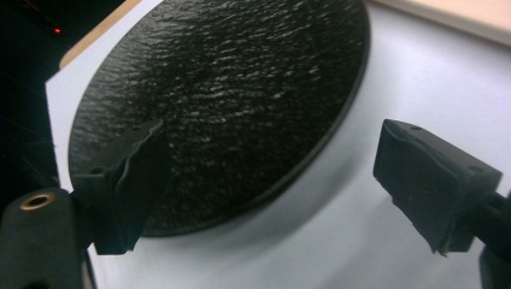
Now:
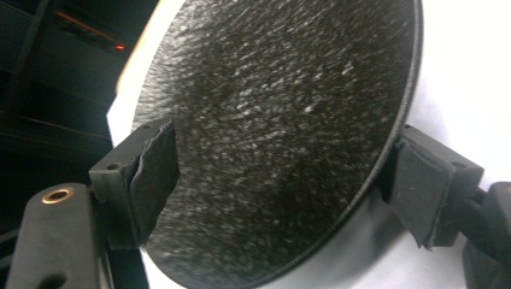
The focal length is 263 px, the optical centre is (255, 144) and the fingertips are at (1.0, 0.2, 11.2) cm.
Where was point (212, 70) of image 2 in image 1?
[190, 56]
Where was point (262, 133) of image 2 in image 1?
[232, 111]
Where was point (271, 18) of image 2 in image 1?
[255, 26]
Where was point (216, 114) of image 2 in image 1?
[187, 93]
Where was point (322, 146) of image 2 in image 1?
[287, 120]
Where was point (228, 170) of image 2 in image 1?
[193, 139]
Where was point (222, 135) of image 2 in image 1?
[191, 110]
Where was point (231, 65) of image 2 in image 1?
[211, 55]
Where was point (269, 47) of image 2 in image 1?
[249, 47]
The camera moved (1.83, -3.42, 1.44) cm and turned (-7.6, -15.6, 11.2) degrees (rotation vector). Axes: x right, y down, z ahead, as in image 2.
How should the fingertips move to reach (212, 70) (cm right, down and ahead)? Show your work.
Same point in image 1: (190, 56)
Lens distortion: small
Corrected for the turn = (190, 56) rotated by (7.6, 15.6, -11.2) degrees = (242, 27)
Shift in y = 27 − 70 = -43 px
Pixels from centre = 27 − 144 = -117 px
Depth = (focal length × move down − pixels from centre × move ahead) / shift = (263 × (-3.42) − (-117) × 1.44) / (-43) = (-899.46 − (-168.48)) / (-43) = -730.98 / (-43) = 17.0 cm
Right of the camera = (x − centre x) × depth / focal length = (212 − 255) × 17.0 / 263 = -2.8 cm
Down from the camera = (y − centre y) × depth / focal length = (70 − 144) × 17.0 / 263 = -4.8 cm
Offset = (right, down, depth) − fingertips = (-2.8, -4.8, 17.0) − (1.0, 0.2, 11.2) = (-3.8, -5.0, 5.8) cm
Between the fingers? no
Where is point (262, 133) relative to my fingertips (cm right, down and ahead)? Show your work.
Same point in image 1: (232, 111)
Lens distortion: small
Corrected for the turn = (232, 111) rotated by (7.6, 15.6, -11.2) degrees = (294, 72)
Shift in y = 72 − 133 = -61 px
Pixels from centre = 72 − 144 = -72 px
Depth = (focal length × move down − pixels from centre × move ahead) / shift = (263 × (-3.42) − (-72) × 1.44) / (-61) = (-899.46 − (-103.68)) / (-61) = -795.78 / (-61) = 13.0 cm
Right of the camera = (x − centre x) × depth / focal length = (262 − 255) × 13.0 / 263 = 0.3 cm
Down from the camera = (y − centre y) × depth / focal length = (133 − 144) × 13.0 / 263 = -0.5 cm
Offset = (right, down, depth) − fingertips = (0.3, -0.5, 13.0) − (1.0, 0.2, 11.2) = (-0.7, -0.7, 1.8) cm
Between the fingers? no
